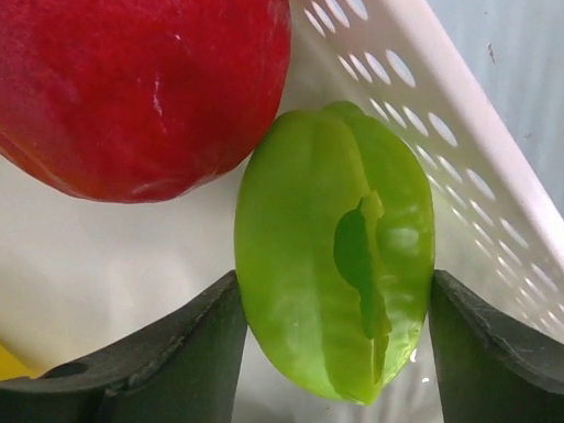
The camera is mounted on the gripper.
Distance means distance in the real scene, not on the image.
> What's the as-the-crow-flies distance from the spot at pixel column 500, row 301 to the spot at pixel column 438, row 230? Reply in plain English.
Approximately 4.4 cm.
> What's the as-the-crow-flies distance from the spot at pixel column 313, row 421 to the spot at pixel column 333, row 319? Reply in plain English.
Approximately 9.6 cm.
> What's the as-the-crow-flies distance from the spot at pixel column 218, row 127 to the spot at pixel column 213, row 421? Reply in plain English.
Approximately 6.2 cm.
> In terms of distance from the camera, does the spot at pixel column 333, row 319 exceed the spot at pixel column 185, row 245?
nope
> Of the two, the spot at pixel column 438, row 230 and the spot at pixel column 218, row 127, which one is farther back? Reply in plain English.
The spot at pixel column 438, row 230 is further.
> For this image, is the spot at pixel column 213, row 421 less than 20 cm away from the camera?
yep
